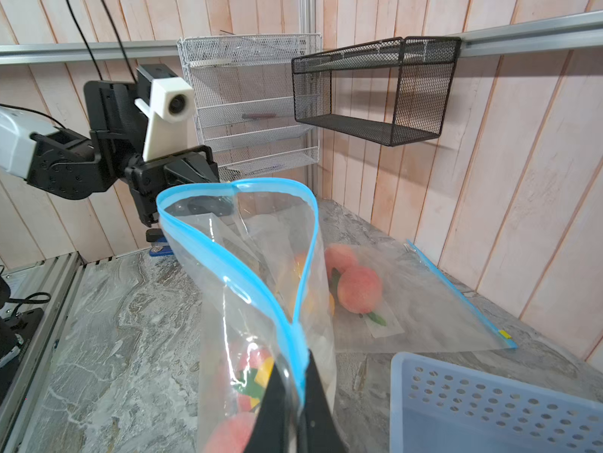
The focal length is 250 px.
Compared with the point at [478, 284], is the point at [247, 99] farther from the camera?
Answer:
yes
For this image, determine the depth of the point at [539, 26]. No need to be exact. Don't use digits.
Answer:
thirty-one centimetres
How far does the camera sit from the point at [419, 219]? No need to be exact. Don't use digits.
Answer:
fifty-seven centimetres
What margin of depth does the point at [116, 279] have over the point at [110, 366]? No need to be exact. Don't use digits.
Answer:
seventeen centimetres
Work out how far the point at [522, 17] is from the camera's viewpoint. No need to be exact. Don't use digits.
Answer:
thirty-five centimetres
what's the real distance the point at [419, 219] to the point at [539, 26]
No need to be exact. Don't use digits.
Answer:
thirty-three centimetres
